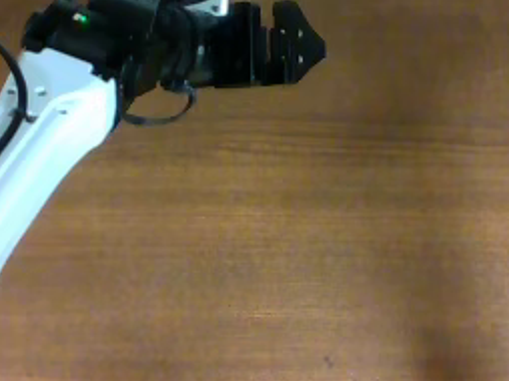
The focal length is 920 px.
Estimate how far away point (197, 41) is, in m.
0.695
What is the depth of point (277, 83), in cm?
71.9
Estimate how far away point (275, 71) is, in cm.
72.0
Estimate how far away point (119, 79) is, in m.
0.574
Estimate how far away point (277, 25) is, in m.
0.727
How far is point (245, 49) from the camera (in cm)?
71.5
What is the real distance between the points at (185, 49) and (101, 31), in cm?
11.1
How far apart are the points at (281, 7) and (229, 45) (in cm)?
5.1
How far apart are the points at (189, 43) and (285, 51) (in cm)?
7.8
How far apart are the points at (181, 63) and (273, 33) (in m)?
0.082
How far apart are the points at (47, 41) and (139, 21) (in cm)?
8.2
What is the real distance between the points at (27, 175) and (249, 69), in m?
0.253
